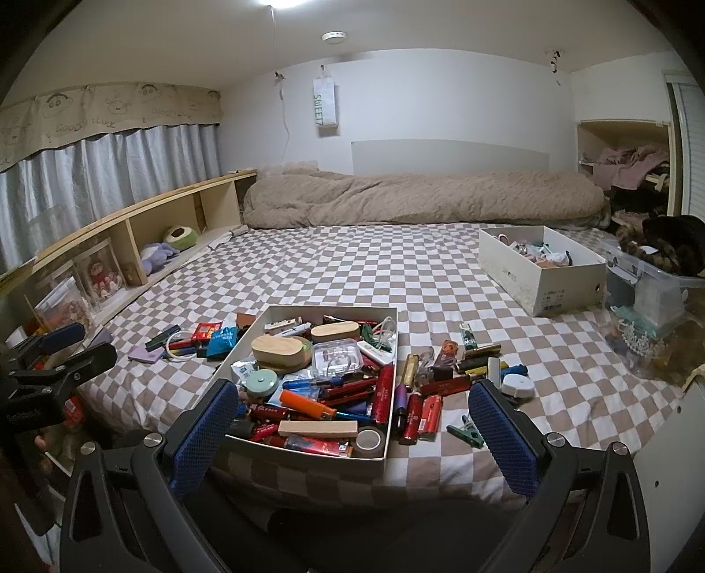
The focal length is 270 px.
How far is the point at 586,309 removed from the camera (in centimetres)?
47.9

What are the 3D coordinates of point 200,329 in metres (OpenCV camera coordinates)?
(-0.338, 0.056, 0.525)

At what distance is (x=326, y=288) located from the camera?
0.712 meters

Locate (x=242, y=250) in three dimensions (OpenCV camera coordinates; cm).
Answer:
(-45.7, -21.5, 102.2)

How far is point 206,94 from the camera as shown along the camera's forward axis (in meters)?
1.119

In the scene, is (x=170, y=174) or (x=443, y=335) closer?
(x=443, y=335)

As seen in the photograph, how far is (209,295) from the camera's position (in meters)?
0.710

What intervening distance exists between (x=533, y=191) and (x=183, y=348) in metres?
1.430

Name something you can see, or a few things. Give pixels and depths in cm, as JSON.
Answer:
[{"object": "box", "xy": [309, 456], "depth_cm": 25.8}]

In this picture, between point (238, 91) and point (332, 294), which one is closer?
point (332, 294)

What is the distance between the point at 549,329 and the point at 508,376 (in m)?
0.203

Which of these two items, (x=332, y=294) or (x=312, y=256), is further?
(x=312, y=256)

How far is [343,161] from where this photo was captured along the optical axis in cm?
137.7

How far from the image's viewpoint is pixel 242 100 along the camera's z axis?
4.059ft

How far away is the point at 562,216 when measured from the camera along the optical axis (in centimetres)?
92.7

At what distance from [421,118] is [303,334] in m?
1.334

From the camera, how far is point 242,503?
324 mm

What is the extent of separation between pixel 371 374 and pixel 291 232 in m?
0.954
